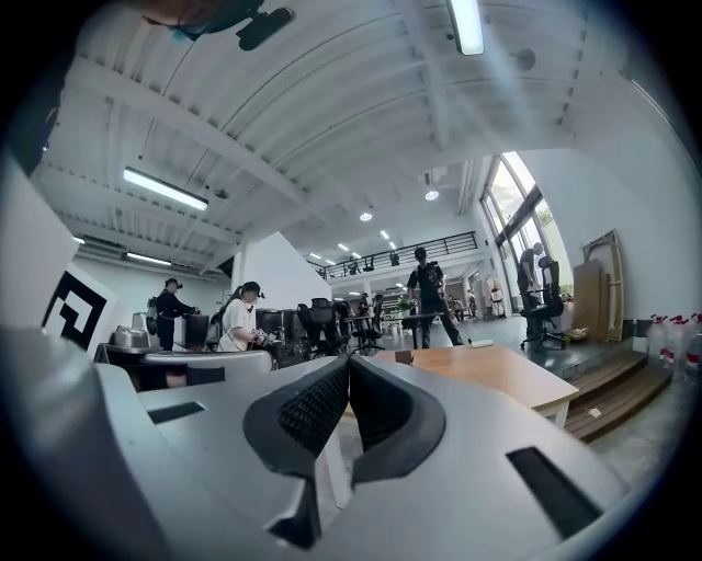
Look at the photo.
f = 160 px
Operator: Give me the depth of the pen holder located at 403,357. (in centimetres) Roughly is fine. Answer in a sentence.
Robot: Seen from the camera, the pen holder located at 403,357 lies at a depth of 76 cm.
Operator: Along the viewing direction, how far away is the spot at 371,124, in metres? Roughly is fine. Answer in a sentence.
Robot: The spot at 371,124 sits 1.29 m from the camera.
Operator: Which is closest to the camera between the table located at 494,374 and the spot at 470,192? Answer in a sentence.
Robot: Comparing how far the table located at 494,374 and the spot at 470,192 are from the camera, the nearer is the table located at 494,374.
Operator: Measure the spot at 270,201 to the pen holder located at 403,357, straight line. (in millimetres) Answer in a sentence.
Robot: The Euclidean distance from the spot at 270,201 to the pen holder located at 403,357 measures 2596 mm.
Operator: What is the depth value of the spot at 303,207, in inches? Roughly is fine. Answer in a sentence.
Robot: The spot at 303,207 sits 88 in from the camera.
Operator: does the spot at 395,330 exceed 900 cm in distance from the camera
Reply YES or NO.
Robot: NO
